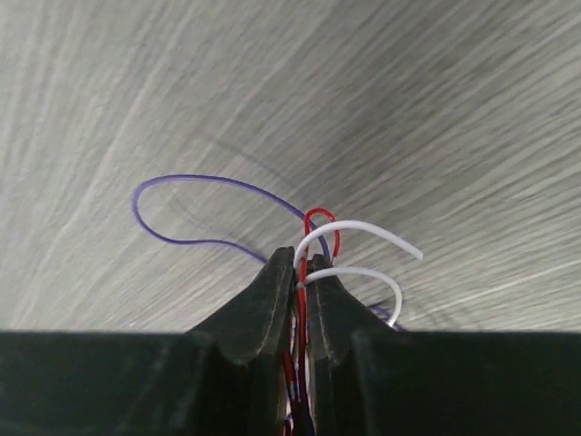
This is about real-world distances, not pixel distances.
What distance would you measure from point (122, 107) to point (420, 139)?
4.36 inches

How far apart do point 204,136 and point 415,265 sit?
0.282 ft

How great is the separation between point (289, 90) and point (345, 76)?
0.062ft

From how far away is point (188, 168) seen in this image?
0.569 ft

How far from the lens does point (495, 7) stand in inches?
3.77

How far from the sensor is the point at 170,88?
0.153 meters

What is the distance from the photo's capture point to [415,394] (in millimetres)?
32

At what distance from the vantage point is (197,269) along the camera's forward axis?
0.215 m

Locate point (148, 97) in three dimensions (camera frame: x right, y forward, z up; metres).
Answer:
(-0.050, 0.160, 0.043)

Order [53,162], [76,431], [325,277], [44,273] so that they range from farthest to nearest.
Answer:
[44,273]
[53,162]
[325,277]
[76,431]

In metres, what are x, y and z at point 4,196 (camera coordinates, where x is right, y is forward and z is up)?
(-0.163, 0.259, 0.012)

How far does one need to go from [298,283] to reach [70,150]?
0.447 feet

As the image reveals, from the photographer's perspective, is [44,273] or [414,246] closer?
[414,246]

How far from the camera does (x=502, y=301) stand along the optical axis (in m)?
0.145

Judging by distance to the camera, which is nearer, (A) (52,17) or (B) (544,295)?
(B) (544,295)

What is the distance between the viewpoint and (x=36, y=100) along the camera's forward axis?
0.191 meters

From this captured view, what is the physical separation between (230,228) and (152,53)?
72mm

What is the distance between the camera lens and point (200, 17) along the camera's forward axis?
0.131 meters

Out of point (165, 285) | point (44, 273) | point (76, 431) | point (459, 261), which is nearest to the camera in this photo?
point (76, 431)

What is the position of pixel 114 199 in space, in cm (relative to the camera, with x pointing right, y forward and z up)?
(-8.1, 20.9, 0.9)

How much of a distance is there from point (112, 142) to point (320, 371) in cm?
14.9

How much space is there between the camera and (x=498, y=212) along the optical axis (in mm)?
126

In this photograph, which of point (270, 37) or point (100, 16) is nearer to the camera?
point (270, 37)
